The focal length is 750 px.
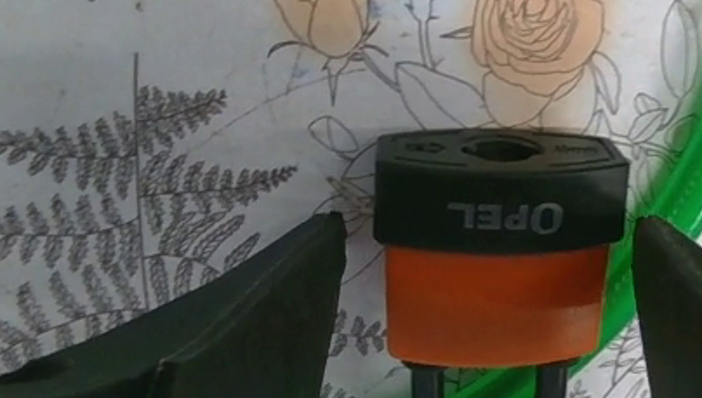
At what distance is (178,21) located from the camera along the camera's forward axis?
13.7 cm

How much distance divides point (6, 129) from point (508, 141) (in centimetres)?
9.0

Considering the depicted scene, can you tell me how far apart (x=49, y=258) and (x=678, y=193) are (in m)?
0.124

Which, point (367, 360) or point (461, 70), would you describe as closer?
point (461, 70)

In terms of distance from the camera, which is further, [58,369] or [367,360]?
[367,360]

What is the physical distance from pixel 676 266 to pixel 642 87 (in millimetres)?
49

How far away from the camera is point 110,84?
142mm

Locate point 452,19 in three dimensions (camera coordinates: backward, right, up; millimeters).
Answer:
(-136, 19, 33)

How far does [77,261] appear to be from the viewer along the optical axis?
158 mm

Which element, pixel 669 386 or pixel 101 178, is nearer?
pixel 669 386

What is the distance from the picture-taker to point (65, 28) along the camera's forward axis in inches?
5.39

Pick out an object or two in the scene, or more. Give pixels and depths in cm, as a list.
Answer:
- orange padlock (497, 299): 13.7 cm

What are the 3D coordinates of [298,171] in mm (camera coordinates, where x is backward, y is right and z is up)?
(-150, -9, 6)

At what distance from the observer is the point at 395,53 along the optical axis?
0.139m

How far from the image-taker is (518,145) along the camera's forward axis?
0.139 m

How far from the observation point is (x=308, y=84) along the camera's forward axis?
14.2 centimetres

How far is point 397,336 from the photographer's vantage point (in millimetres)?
146

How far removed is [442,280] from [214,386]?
0.190ft
